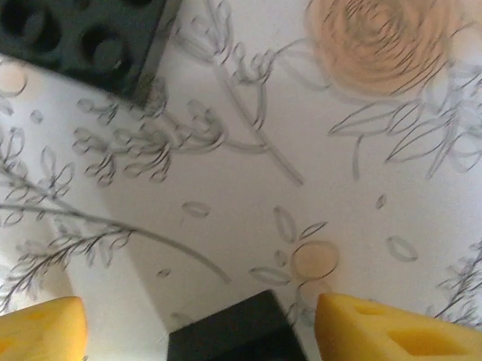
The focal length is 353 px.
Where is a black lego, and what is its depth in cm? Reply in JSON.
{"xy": [235, 350], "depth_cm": 7.9}
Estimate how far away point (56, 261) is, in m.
0.094
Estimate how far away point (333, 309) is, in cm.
8.3
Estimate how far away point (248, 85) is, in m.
0.090
